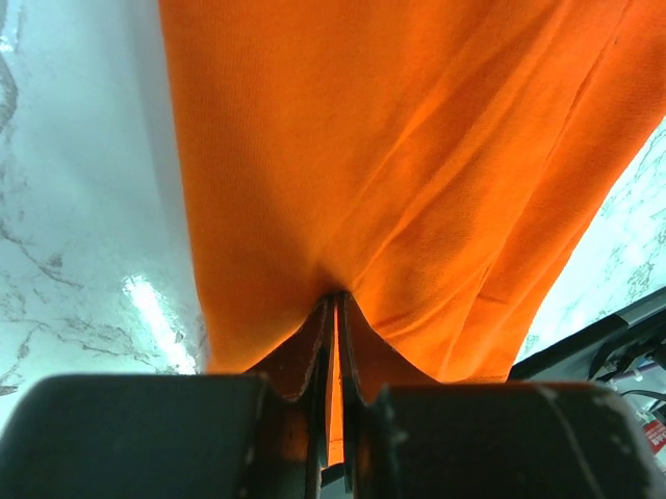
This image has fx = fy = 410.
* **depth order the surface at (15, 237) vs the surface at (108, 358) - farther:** the surface at (108, 358)
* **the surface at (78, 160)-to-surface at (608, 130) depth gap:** 7.7 cm
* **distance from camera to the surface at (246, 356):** 14.7 cm
